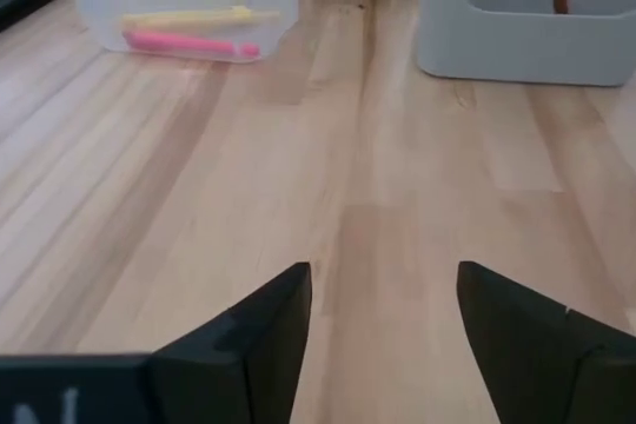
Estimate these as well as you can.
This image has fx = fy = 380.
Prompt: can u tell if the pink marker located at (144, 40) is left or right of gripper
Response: left

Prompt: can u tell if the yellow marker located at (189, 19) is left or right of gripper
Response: left

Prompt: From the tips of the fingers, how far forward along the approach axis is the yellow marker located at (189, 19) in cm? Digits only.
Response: 27.3

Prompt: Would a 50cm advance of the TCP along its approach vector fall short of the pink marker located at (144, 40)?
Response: No

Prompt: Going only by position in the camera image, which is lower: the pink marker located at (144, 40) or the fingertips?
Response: The fingertips

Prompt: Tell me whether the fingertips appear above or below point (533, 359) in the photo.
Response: Above

